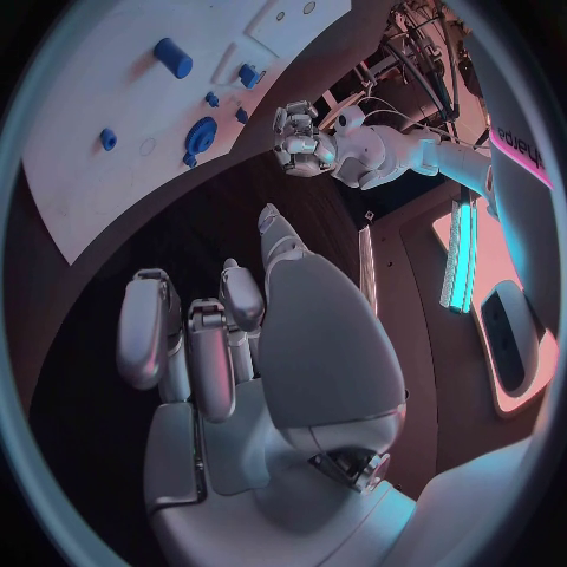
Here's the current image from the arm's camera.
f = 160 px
Please report how much more distance separates the camera from the spot at column 208, row 130 than from the spot at column 161, row 147. -> ~45 mm
Tell me which of the spot at column 209, row 122 and the spot at column 396, row 313 is more distant from the lens. -> The spot at column 396, row 313
Give the depth of the spot at column 411, row 299 relative to the camera. -> ~1347 mm
